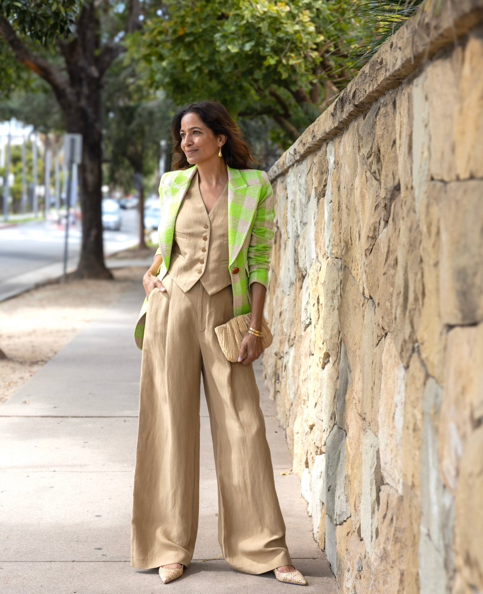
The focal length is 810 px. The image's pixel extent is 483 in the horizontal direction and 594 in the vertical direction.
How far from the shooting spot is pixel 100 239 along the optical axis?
17.1 meters

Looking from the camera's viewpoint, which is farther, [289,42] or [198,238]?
[289,42]

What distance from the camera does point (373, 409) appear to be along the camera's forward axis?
9.18ft

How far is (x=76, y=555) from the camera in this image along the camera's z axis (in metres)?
3.60

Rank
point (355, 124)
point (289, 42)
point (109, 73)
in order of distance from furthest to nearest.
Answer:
1. point (109, 73)
2. point (289, 42)
3. point (355, 124)

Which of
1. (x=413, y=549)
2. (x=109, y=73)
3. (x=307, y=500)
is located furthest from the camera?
(x=109, y=73)

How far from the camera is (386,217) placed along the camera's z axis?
2652mm

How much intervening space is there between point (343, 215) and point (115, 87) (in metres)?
19.9

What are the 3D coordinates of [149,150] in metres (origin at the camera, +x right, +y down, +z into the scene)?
(-2.96, -4.74, 26.12)

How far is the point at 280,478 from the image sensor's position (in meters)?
4.68

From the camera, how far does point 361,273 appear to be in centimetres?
310

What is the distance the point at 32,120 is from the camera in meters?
24.3

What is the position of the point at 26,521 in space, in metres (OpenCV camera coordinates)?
(-1.06, 1.11, 3.98)

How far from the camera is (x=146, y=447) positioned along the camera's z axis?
3.46m

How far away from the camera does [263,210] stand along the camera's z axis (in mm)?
3463

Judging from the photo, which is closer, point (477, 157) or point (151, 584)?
point (477, 157)

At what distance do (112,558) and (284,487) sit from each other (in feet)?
4.08

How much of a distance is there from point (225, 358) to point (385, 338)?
0.94 meters

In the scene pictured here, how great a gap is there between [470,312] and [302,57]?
728 centimetres

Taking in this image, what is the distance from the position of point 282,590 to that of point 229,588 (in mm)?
217

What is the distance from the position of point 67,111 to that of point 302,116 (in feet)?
25.8

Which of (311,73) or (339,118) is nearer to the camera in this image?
(339,118)

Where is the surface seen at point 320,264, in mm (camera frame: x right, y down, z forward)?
(410, -168, 4199)
